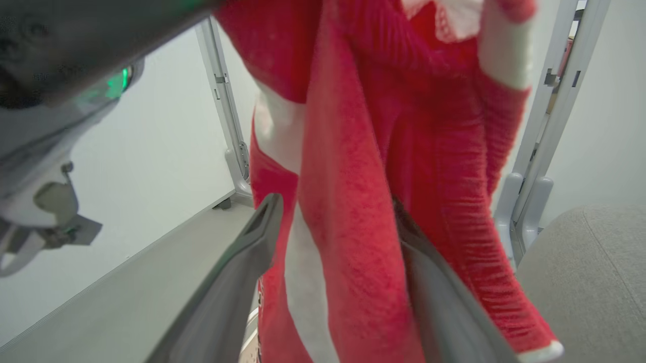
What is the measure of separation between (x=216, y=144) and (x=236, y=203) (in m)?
0.287

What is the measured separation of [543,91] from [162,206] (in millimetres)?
1069

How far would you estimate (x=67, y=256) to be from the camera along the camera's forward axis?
0.591 meters

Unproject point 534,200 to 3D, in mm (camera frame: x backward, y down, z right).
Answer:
(-643, 54, 565)

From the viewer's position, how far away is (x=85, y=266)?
626 millimetres

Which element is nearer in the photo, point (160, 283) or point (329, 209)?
point (329, 209)

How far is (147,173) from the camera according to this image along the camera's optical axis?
70.7cm

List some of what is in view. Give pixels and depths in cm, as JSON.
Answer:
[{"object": "jersey", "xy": [353, 227], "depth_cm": 7.4}]

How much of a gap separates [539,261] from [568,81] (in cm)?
41.8

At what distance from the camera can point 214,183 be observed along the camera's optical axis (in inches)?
36.02

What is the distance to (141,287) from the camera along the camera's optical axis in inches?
28.15

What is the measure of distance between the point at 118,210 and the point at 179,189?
17.7cm

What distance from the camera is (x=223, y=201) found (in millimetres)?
1016

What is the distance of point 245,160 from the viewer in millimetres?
1054

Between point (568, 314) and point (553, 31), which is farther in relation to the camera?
point (553, 31)

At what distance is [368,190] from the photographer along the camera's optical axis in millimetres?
75

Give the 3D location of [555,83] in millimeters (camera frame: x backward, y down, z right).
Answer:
(-535, -220, 528)

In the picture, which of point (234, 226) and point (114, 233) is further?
point (234, 226)
